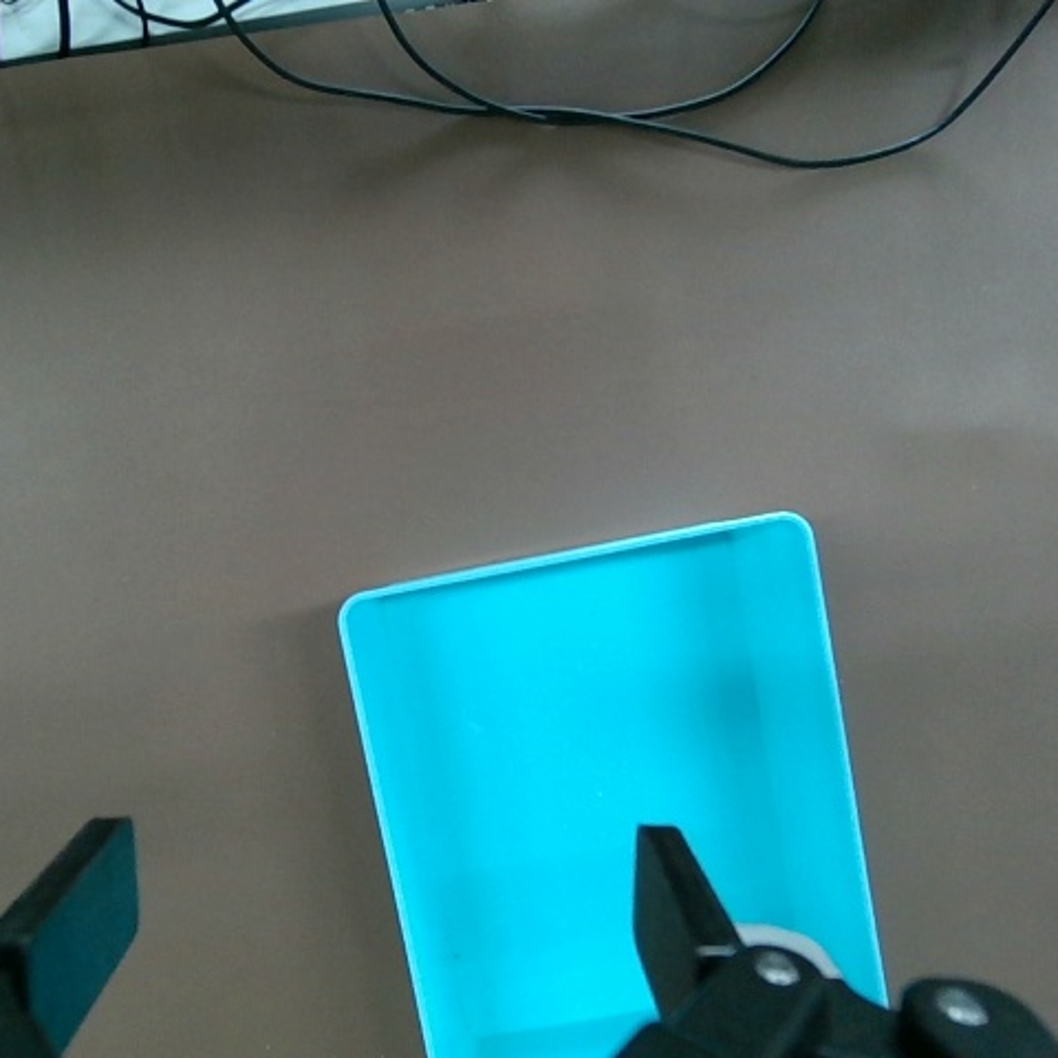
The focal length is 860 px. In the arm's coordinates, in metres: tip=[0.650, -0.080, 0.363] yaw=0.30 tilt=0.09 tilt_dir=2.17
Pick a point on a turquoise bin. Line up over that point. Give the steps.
Turquoise bin: pixel (554, 704)
Spot straight below the gripper: (441, 610)
Error right in the picture ≈ 0.069 m
Error up in the picture ≈ -0.059 m
Picture right, in the arm's axes = (cos(yaw), sin(yaw)) = (cos(0.30), sin(0.30)) = (0.955, 0.296)
Picture up, in the arm's axes = (-sin(yaw), cos(yaw)) = (-0.296, 0.955)
Move = error right × picture right + error up × picture up = 0.069 × (0.955, 0.296) + (-0.059) × (-0.296, 0.955) = (0.083, -0.036) m
Goal = tip + move = (0.650, -0.080) + (0.083, -0.036) = (0.733, -0.116) m
Length of the move = √(0.083² + (-0.036)²) = 0.090 m
Lined up already (within 0.02 m)? 0.090 ≥ 0.02, so no
